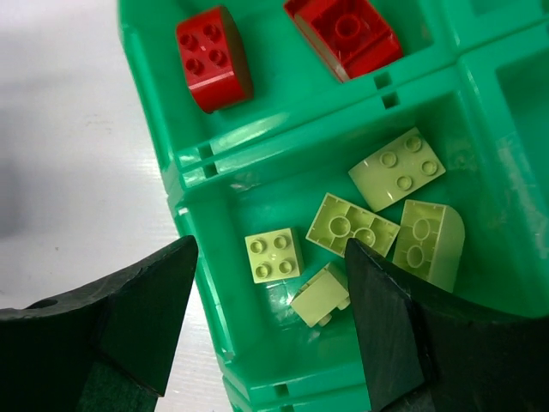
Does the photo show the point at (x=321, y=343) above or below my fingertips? The point at (x=321, y=343) appears below the fingertips in the photo.
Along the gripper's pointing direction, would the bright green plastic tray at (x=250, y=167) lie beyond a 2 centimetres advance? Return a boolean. True
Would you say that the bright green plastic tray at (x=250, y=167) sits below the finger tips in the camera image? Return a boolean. False.
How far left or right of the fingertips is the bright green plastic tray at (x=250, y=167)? About 0.9 centimetres left.
